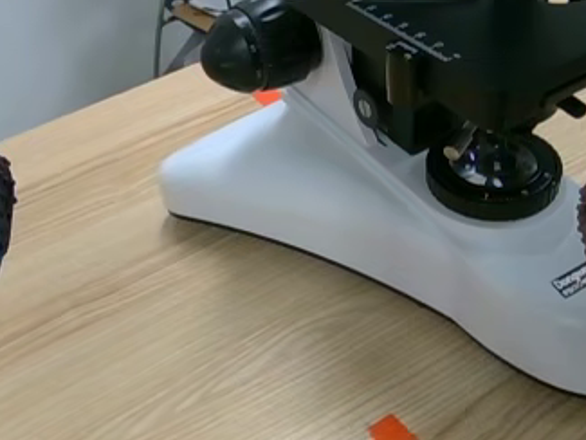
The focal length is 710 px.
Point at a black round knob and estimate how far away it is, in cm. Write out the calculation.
Pixel: (264, 45)
Endpoints: (236, 8), (282, 85)
Span in the image = √((282 - 236)² + (85 - 8)²) = 90 px
True span ≈ 4.8 cm
Distance = focal length × true span / span in the image = 710 × 4.8 / 90 = 37.9 cm
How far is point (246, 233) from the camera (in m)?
0.460
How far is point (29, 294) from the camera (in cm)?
44.7
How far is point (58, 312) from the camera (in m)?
0.432
